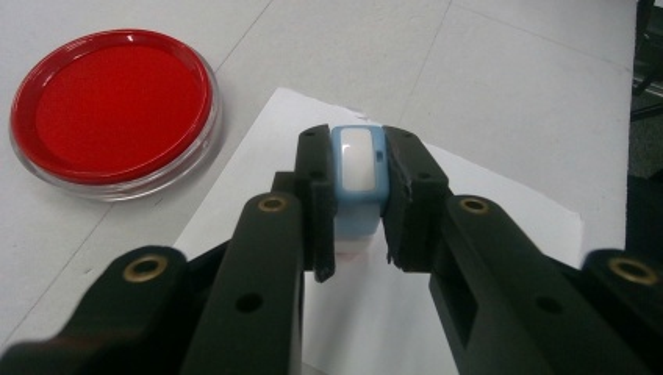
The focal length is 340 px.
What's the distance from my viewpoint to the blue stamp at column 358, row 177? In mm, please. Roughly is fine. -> Around 99 millimetres.
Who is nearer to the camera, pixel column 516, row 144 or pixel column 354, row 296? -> Pixel column 354, row 296.
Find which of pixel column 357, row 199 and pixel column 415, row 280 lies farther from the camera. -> Pixel column 415, row 280.
